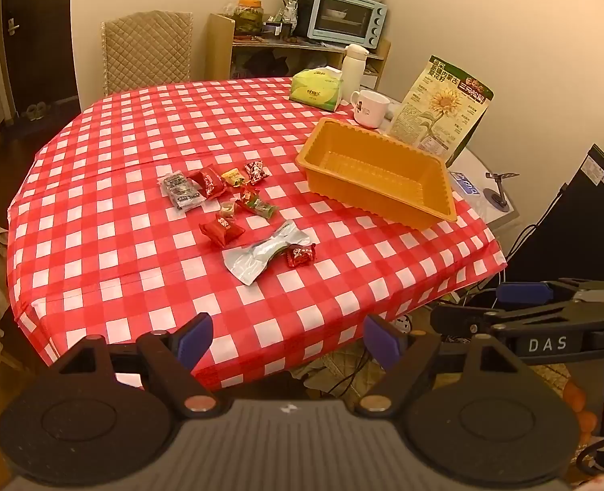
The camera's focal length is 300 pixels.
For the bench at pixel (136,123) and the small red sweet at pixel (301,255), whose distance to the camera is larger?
The more distant is the bench.
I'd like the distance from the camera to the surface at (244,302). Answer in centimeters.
The depth is 35 centimeters.
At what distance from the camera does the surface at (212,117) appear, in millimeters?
Its depth is about 642 millimeters.
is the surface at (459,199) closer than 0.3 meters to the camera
nope
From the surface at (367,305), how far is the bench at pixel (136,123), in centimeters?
Close to 63 centimeters.
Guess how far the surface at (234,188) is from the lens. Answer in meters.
Roughly 0.48 meters from the viewpoint.
